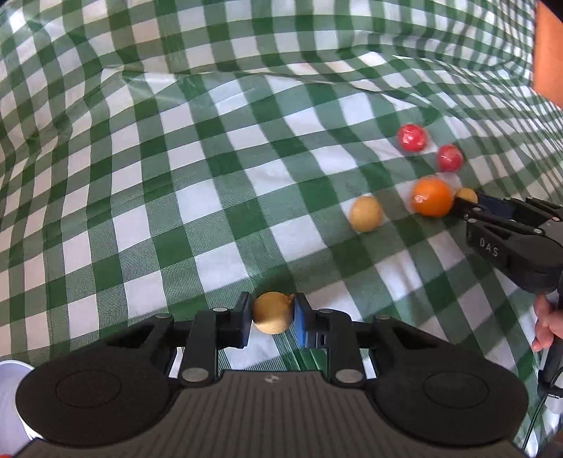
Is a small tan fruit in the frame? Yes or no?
yes

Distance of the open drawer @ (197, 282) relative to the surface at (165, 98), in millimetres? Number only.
no open drawer visible

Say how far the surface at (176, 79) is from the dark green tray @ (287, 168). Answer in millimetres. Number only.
not in frame

